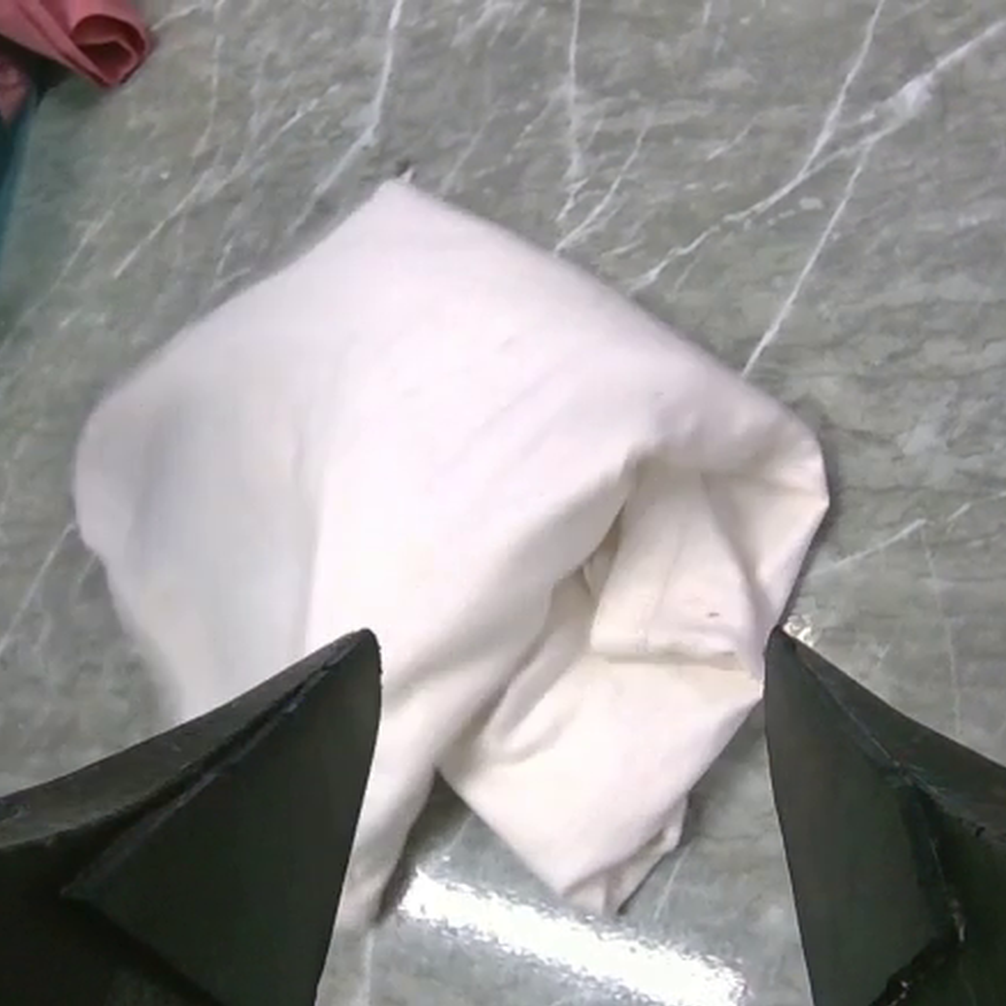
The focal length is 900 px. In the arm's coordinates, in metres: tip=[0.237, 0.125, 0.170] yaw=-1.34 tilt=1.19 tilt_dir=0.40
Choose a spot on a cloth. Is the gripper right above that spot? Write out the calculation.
Cloth: at (430, 442)
Where the gripper would land: (795, 733)
Error right in the picture ≈ -0.114 m
Error up in the picture ≈ 0.103 m
Picture right, in the arm's axes = (cos(yaw), sin(yaw)) = (cos(-1.34), sin(-1.34)) = (0.229, -0.973)
Picture up, in the arm's axes = (-sin(yaw), cos(yaw)) = (0.973, 0.229)
Move = error right · picture right + error up · picture up = -0.114 · (0.229, -0.973) + 0.103 · (0.973, 0.229) = (0.074, 0.135) m
New position = tip + move = (0.237, 0.125) + (0.074, 0.135) = (0.311, 0.260) m
Distance to move = √(0.074² + 0.135²) = 0.154 m
Lined up (within 0.02 m)? 0.154 ≥ 0.02, so no
